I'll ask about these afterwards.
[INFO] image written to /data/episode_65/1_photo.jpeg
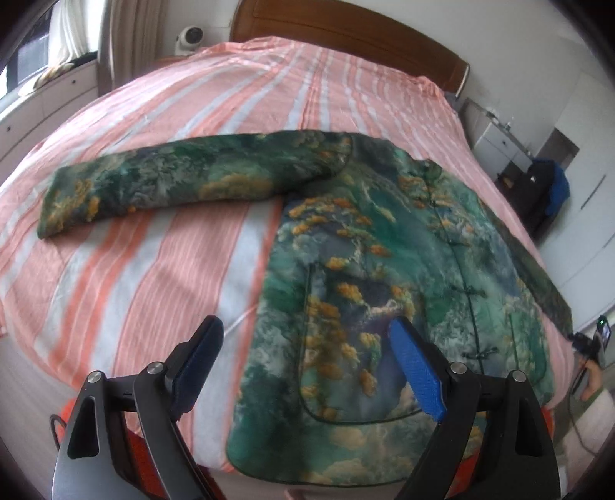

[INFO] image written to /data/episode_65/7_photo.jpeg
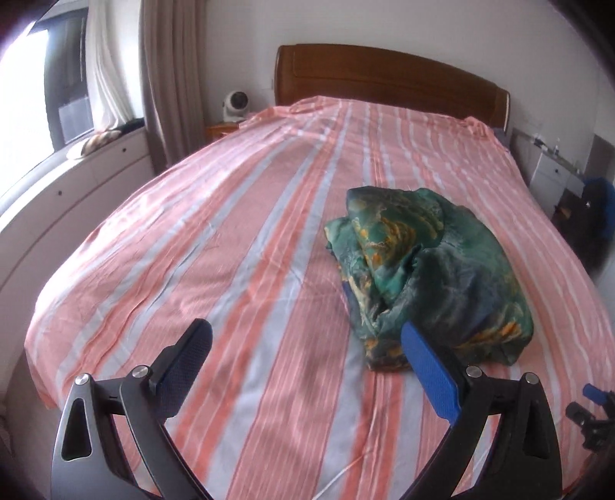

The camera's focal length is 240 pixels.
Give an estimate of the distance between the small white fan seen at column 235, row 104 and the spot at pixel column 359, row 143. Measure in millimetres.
~1314 mm
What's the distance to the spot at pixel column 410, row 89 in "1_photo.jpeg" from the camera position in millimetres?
~1245 mm
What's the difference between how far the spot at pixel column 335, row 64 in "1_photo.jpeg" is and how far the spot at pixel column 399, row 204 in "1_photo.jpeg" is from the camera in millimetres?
~687 mm
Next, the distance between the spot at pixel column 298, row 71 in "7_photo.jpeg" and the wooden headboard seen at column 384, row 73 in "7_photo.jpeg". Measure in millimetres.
~637 mm
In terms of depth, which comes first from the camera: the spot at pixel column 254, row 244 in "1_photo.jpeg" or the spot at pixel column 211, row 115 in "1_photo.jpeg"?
the spot at pixel column 254, row 244 in "1_photo.jpeg"
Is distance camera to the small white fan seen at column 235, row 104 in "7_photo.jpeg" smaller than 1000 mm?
nope
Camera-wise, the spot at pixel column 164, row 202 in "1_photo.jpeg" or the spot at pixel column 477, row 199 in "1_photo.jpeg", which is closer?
the spot at pixel column 164, row 202 in "1_photo.jpeg"
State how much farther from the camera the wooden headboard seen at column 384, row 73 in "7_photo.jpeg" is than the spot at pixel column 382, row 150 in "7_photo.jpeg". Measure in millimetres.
~398 mm
